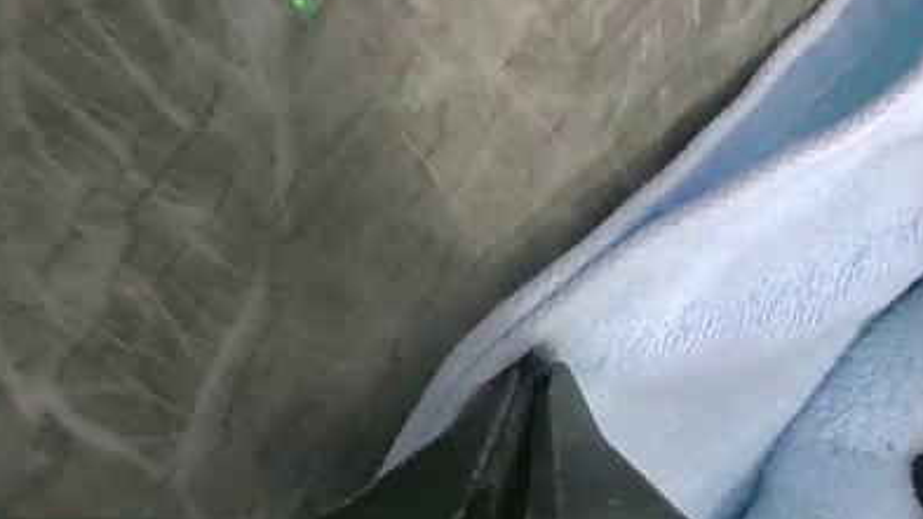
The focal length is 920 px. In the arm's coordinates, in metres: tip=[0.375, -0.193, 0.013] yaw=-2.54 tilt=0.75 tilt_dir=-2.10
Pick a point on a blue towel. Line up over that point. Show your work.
Blue towel: pixel (703, 315)
Spot straight below the gripper: (514, 364)
Offset right in the image: about 0.034 m
Offset up in the image: about 0.001 m
Image right, in the arm's axes = (cos(yaw), sin(yaw)) = (cos(-2.54), sin(-2.54)) = (-0.824, -0.566)
Image up, in the arm's axes = (-sin(yaw), cos(yaw)) = (0.566, -0.824)
Move = offset right * image right + offset up * image up = 0.034 * (-0.824, -0.566) + 0.001 * (0.566, -0.824) = (-0.027, -0.020) m
New position = tip + move = (0.375, -0.193) + (-0.027, -0.020) = (0.348, -0.213) m
Distance to move = sqrt((-0.027)^2 + (-0.020)^2) = 0.034 m
Lined up to begin with (within 0.02 m)? 0.034 >= 0.02, so no
